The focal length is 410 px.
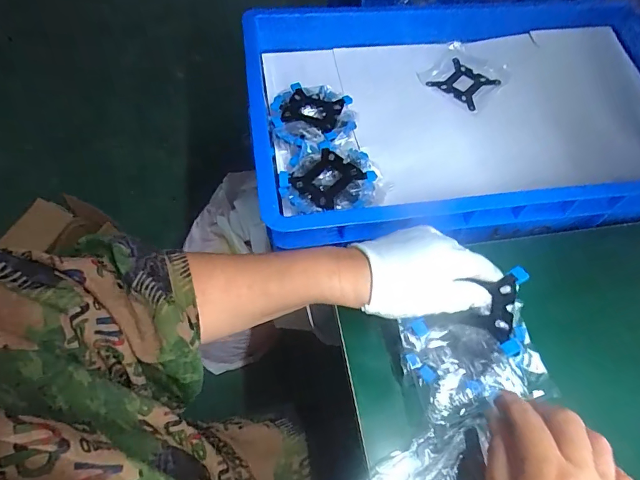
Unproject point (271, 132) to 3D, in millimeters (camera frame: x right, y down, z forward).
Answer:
(-65, -144, 552)

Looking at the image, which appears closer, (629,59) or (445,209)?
(445,209)

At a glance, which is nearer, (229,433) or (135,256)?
(135,256)

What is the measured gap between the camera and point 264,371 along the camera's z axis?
1.156 metres

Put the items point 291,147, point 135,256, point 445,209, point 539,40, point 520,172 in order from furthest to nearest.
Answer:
point 539,40 > point 520,172 > point 291,147 > point 445,209 > point 135,256

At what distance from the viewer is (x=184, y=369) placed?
1.152 ft

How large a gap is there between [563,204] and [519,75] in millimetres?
289

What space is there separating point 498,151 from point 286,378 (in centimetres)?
84.3

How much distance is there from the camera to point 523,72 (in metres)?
0.657

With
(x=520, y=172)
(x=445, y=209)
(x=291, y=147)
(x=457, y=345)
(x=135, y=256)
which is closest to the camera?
(x=135, y=256)

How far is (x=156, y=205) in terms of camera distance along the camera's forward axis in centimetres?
221.0

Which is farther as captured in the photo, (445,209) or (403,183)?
(403,183)

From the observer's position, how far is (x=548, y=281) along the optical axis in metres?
0.447

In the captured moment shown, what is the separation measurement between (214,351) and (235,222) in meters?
0.425

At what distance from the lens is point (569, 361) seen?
411 mm

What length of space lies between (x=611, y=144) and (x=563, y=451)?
56.5 cm

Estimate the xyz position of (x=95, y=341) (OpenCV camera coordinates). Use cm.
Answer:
(-17.3, 7.8, 31.7)

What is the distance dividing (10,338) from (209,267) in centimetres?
16.3

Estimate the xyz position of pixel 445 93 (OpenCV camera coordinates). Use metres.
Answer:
(0.196, -0.228, 0.645)

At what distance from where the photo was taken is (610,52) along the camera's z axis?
69.7 centimetres

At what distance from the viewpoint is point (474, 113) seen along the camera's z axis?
0.629 m

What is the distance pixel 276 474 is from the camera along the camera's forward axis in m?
0.515

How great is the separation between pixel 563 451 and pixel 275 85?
61.6 centimetres
